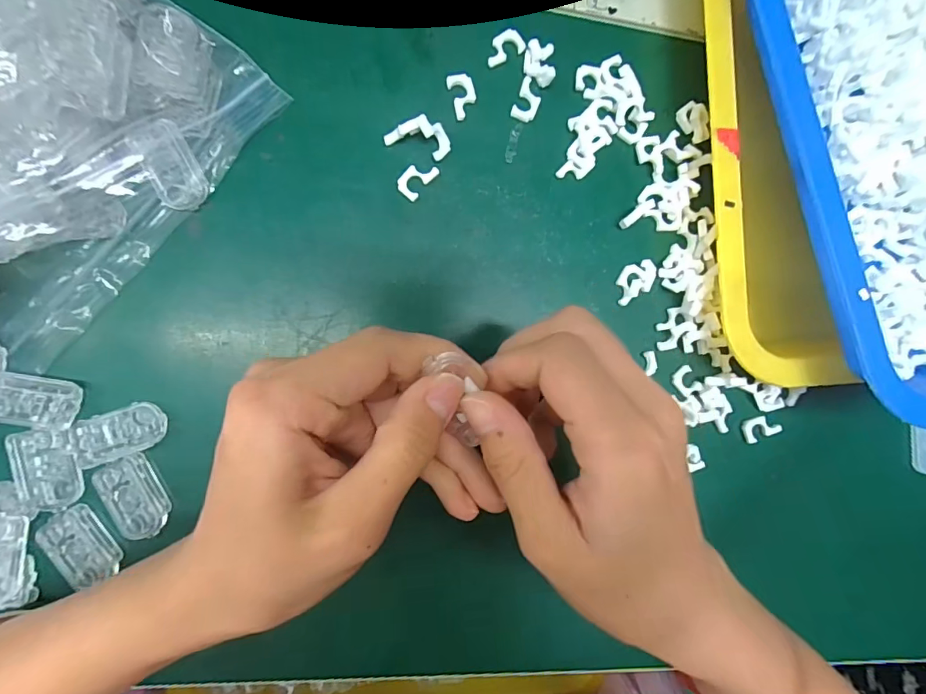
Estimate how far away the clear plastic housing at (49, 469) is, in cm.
20.1
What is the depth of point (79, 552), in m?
0.200
